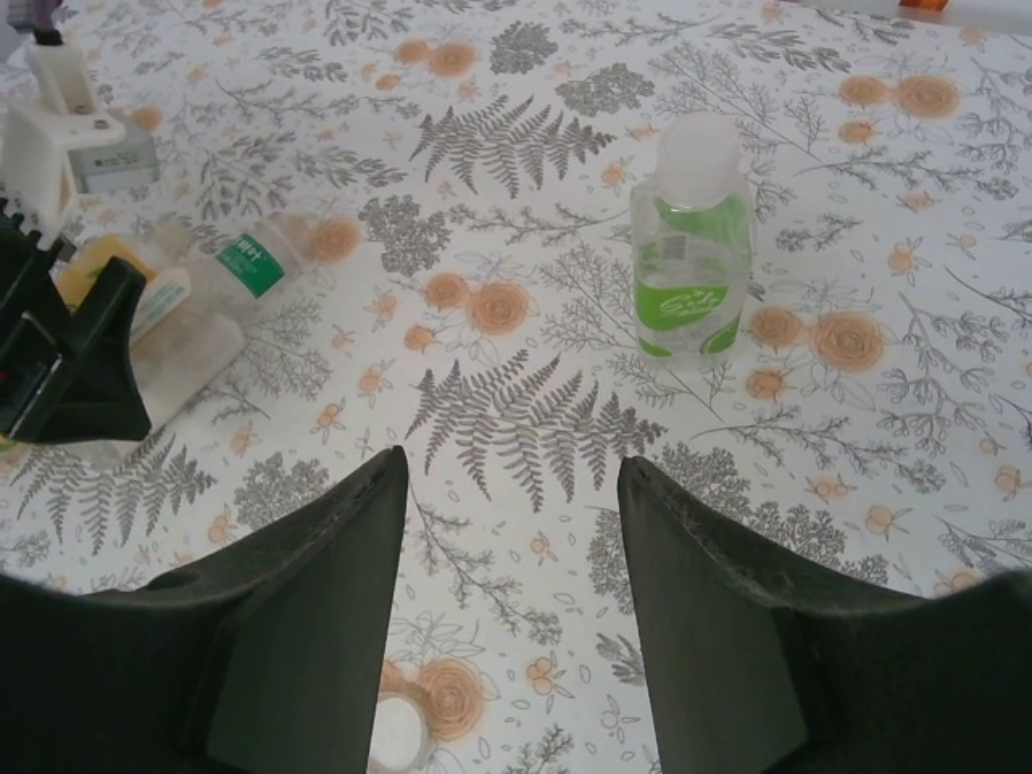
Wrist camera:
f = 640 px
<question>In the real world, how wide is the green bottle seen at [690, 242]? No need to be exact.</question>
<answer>I'd estimate 5 cm.</answer>
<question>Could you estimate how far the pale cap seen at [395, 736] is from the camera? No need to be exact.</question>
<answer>Close to 33 cm.</answer>
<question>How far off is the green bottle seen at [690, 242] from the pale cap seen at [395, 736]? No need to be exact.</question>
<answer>They're about 29 cm apart.</answer>
